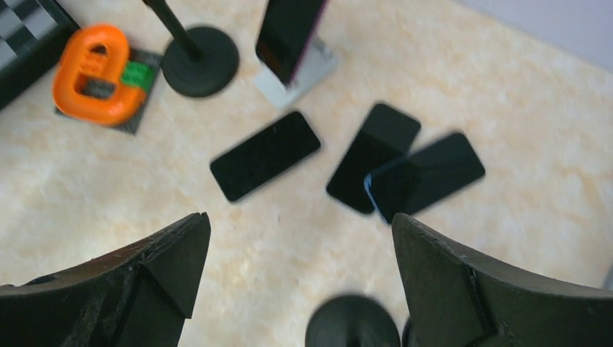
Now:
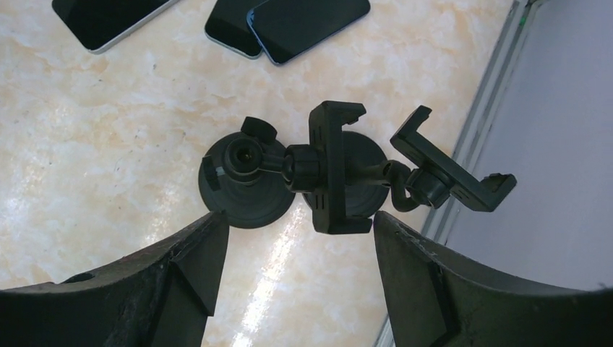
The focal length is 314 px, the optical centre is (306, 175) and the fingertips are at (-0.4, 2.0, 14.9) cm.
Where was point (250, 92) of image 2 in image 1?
[360, 248]
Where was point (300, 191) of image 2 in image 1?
out of view
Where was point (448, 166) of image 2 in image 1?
out of view
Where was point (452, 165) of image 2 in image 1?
out of view
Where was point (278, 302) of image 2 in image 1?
out of view
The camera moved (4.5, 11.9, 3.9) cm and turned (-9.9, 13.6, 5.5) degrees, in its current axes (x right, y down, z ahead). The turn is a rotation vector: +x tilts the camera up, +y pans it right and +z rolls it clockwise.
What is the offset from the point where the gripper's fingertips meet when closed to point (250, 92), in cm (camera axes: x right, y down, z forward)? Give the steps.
In image 1: (360, 248)
Lens distortion: small
Without the rotation = (360, 248) rotated by (9.9, -13.6, -5.5) degrees = (288, 190)
Shift in y = 190 - 92 = 98 px
Pixels from centre = 190 - 175 = 15 px
Depth = (focal length * move down - pixels from centre * move ahead) / shift = (314 * 11.9 - 15 * 3.9) / 98 = (3736.6 - 58.5) / 98 = 3678.1 / 98 = 37.5 cm
Right of the camera = (x - centre x) * depth / focal length = (250 - 306) * 37.5 / 314 = -6.7 cm
Down from the camera = (y - centre y) * depth / focal length = (92 - 175) * 37.5 / 314 = -9.9 cm
Offset = (right, down, depth) - fingertips = (-6.7, -9.9, 37.5) - (-0.4, 2.0, 14.9) = (-6.3, -11.9, 22.6) cm
Between the fingers? no
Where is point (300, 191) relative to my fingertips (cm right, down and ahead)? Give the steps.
In image 1: out of view, so can't triangulate
Depth ~ 20.3 cm
Right of the camera = (x - centre x) * depth / focal length = (300 - 306) * 20.3 / 314 = -0.4 cm
Down from the camera = (y - centre y) * depth / focal length = (191 - 175) * 20.3 / 314 = 1.0 cm
Offset = (right, down, depth) - fingertips = (-0.4, 1.0, 20.3) - (-0.4, 2.0, 14.9) = (0.0, -1.0, 5.4) cm
Between the fingers? no
